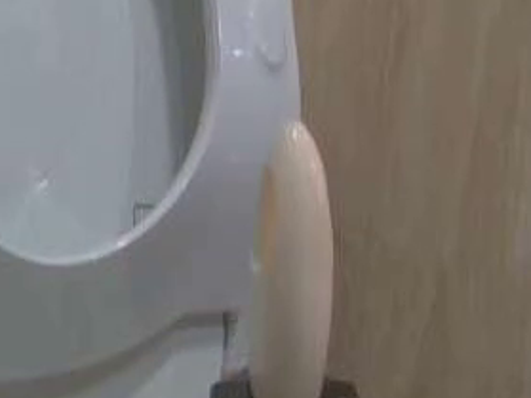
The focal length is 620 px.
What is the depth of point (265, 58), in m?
0.445
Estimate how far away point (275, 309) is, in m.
0.170
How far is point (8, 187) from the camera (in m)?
0.398
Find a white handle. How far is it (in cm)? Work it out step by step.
Position in the image: (288, 294)
Opposite edges: (254, 295), (332, 300)
Span in pixels = sqrt((332 - 254)**2 + (300 - 295)**2) = 78 px
Real span ~ 2.2 cm
Depth = focal length * real span / span in pixels = 620 * 2.2 / 78 = 17.5 cm
